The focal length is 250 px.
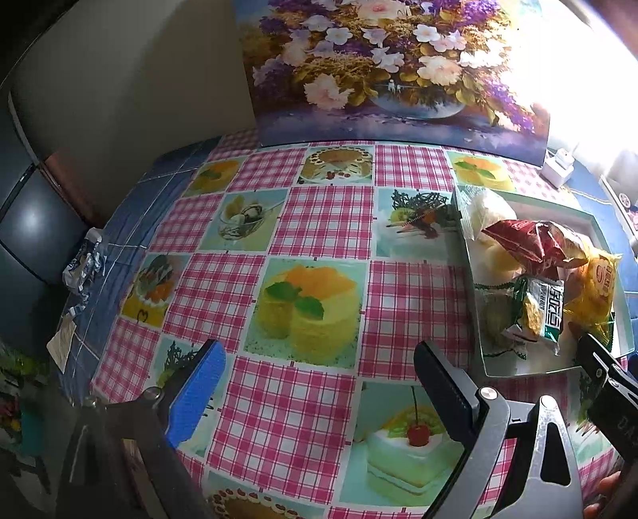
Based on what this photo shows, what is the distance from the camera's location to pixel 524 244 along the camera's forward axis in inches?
5.95

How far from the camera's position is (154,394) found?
63 millimetres

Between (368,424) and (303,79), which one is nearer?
(368,424)

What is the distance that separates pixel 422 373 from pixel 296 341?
15.4cm

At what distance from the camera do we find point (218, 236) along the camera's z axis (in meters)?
0.331

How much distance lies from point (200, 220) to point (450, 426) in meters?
0.407

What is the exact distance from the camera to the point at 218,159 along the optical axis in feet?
1.529

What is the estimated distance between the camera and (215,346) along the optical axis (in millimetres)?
98

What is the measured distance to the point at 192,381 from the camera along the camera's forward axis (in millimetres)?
75

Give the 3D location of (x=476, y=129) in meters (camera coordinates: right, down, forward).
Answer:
(0.282, -0.257, 0.311)

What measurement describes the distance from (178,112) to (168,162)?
0.154 metres

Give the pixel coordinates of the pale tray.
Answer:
(598, 224)

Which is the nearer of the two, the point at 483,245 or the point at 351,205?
the point at 483,245

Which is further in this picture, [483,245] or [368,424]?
[483,245]

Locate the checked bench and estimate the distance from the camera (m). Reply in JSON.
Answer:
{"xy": [303, 224], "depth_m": 0.310}

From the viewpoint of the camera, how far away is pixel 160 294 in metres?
0.297

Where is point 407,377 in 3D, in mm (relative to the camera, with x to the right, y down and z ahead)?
(79, 92, 193)

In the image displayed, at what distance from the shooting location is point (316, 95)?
0.352 meters

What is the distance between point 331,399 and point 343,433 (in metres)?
0.033
